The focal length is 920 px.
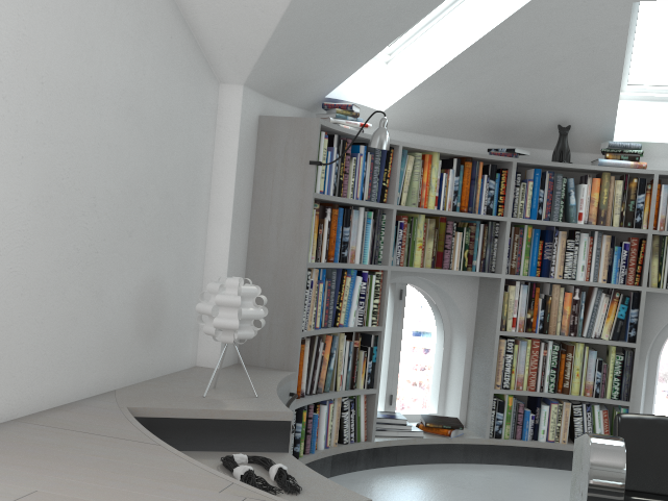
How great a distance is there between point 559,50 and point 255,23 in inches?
90.0

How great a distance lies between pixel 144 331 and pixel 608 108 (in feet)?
11.7

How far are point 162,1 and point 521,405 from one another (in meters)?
3.68

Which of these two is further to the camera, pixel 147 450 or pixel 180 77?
pixel 180 77

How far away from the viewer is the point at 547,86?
6.01m

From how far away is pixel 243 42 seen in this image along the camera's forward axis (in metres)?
4.40

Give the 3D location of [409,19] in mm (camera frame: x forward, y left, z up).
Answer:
(5006, -399, 1238)

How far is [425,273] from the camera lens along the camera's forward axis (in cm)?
637

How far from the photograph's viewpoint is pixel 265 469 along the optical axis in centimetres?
354

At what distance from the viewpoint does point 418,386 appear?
26.8 m

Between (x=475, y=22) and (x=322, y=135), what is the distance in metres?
1.23

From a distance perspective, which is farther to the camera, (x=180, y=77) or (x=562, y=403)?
(x=562, y=403)

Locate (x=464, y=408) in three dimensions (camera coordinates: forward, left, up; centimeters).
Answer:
(653, -92, -112)

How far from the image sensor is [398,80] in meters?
5.85

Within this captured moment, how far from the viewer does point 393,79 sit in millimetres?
5879

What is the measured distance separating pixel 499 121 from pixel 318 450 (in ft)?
8.30

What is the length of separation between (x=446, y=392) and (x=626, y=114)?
7.52ft

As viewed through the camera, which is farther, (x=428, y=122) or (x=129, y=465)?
(x=428, y=122)

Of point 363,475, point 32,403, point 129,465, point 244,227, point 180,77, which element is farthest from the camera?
point 363,475

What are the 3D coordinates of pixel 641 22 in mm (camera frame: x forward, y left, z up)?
(18747, -6079, 4515)

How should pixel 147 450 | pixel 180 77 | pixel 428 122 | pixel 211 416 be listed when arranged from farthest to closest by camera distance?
pixel 428 122 → pixel 180 77 → pixel 211 416 → pixel 147 450

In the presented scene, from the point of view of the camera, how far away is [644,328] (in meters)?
6.53

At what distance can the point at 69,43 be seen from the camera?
336 cm
